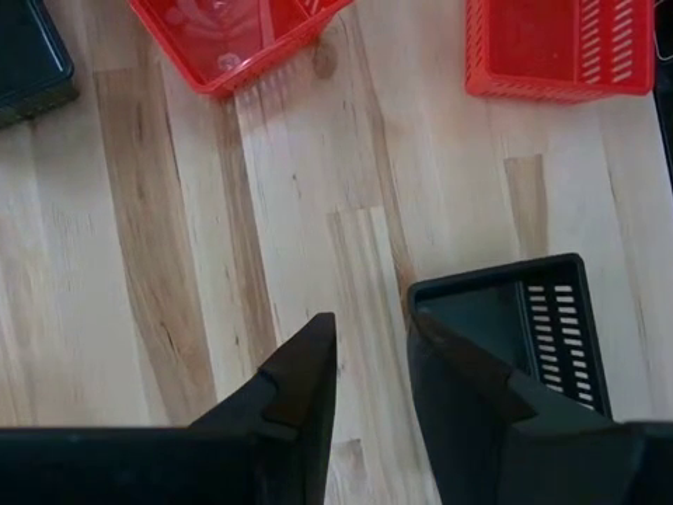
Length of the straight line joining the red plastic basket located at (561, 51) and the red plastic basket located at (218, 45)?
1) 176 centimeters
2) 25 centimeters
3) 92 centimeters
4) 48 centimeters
2)

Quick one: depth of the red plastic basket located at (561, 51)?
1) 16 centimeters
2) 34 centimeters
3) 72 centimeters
2)

